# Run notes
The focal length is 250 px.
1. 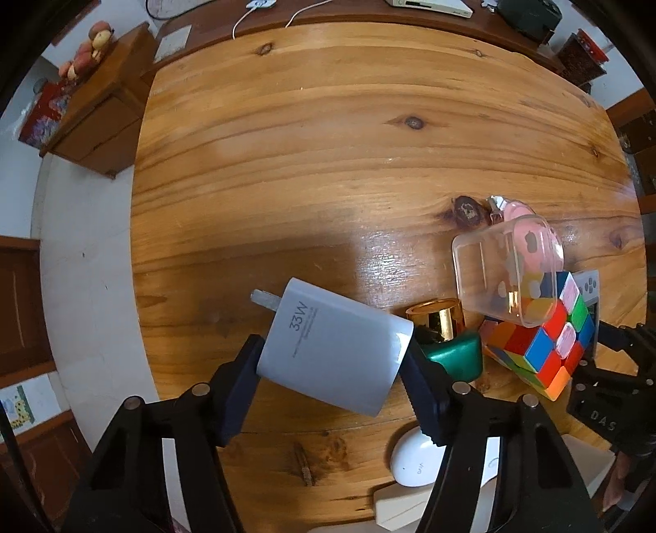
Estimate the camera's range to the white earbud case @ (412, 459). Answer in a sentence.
It's 11.8 centimetres away.
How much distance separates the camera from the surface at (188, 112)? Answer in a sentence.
It's about 13.9 centimetres away.
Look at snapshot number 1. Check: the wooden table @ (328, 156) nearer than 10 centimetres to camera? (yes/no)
No.
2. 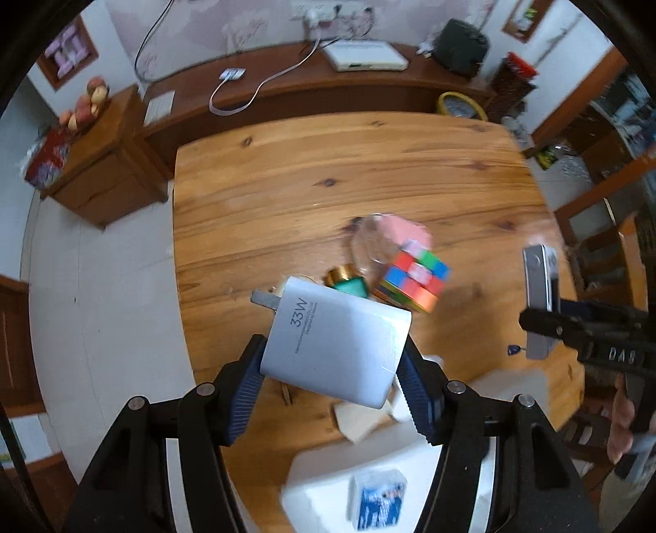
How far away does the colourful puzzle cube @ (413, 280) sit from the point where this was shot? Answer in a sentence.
That's 23.2 centimetres.
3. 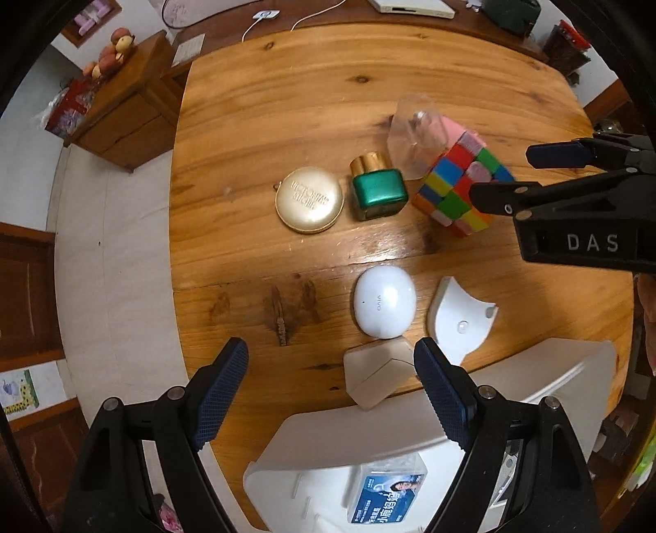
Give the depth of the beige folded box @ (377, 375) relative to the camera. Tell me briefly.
Depth: 16.7 centimetres.
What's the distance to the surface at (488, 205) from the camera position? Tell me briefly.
Close to 11.7 centimetres.
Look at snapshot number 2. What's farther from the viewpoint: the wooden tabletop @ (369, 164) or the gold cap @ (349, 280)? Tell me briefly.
The wooden tabletop, I'd say.
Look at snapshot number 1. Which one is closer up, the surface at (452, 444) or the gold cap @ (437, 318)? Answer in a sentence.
The surface at (452, 444) is closer to the camera.
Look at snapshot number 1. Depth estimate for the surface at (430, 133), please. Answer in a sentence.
That's 13.9 centimetres.
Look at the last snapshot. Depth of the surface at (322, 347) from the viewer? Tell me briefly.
About 19.3 centimetres from the camera.
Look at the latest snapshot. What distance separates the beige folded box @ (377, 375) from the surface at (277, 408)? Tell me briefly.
~9.3 centimetres
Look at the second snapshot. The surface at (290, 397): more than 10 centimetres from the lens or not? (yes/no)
Yes.
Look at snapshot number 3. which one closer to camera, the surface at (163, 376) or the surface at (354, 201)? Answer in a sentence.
It's the surface at (354, 201).
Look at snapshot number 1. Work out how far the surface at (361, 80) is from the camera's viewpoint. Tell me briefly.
13.9 centimetres or so.
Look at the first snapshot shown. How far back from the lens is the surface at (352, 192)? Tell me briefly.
Around 13.9 centimetres.
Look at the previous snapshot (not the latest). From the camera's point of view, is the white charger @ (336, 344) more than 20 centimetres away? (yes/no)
No.
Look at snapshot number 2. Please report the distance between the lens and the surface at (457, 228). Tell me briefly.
Close to 31.2 centimetres.
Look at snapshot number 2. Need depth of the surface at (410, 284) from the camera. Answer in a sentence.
The camera is 23.1 centimetres from the surface at (410, 284).
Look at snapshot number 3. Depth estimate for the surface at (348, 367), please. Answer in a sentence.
It's 17.2 centimetres away.
